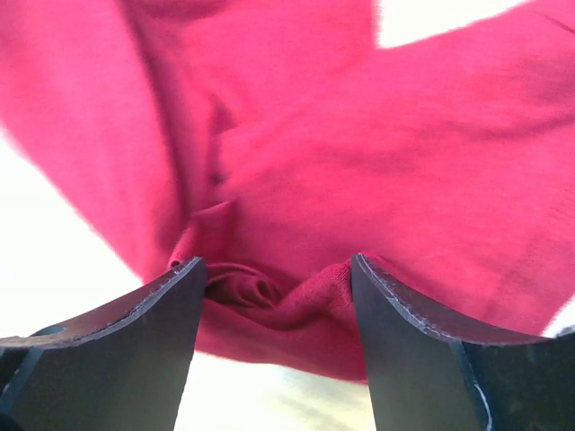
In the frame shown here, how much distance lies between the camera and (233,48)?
0.653ft

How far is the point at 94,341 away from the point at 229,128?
0.149 meters

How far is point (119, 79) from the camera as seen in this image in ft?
0.664

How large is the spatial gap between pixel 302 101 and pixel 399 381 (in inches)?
5.65

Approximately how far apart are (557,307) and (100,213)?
0.795 ft

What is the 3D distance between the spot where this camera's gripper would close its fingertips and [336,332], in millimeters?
53

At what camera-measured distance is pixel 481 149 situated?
0.549ft

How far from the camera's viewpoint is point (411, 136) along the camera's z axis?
0.560 ft

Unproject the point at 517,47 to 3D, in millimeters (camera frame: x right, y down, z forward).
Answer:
(103, -77, 158)

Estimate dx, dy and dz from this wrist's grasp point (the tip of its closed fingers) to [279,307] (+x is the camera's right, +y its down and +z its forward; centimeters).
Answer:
(0.1, 2.5, 2.7)

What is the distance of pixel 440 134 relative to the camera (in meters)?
0.169

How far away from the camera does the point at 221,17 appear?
200 mm

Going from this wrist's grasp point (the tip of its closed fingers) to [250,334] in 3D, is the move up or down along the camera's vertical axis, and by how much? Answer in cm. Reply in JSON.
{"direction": "down", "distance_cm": 3.8}

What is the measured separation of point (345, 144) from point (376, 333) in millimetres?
101

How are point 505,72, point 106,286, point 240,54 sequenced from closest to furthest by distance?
1. point 505,72
2. point 240,54
3. point 106,286

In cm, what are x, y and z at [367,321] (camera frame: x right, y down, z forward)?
(2.6, 3.5, 11.9)

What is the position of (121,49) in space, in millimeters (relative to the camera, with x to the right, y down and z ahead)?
(-97, -97, 203)

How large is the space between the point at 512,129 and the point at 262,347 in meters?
0.157

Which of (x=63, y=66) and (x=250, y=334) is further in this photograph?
(x=63, y=66)

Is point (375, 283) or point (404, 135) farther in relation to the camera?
point (404, 135)

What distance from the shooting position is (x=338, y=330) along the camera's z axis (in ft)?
0.573

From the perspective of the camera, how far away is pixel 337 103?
179mm

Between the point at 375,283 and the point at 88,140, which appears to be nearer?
the point at 375,283

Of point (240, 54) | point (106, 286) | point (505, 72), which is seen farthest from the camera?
point (106, 286)

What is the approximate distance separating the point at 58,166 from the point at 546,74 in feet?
0.882

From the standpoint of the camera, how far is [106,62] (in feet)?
0.674

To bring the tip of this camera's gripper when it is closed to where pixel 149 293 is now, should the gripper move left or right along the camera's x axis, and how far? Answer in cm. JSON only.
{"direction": "left", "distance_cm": 3.5}
